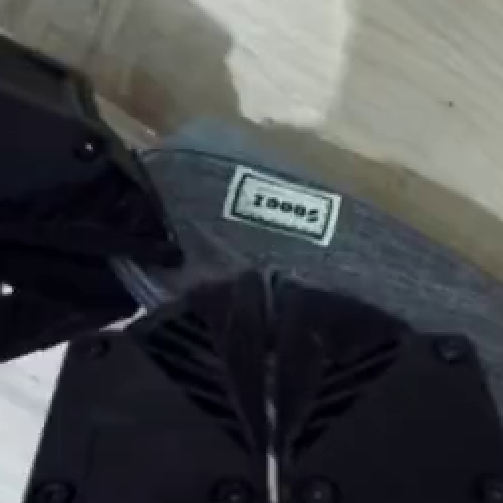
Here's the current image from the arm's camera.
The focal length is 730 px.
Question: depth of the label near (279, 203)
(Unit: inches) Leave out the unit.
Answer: 9.4

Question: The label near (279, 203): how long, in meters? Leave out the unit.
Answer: 0.037

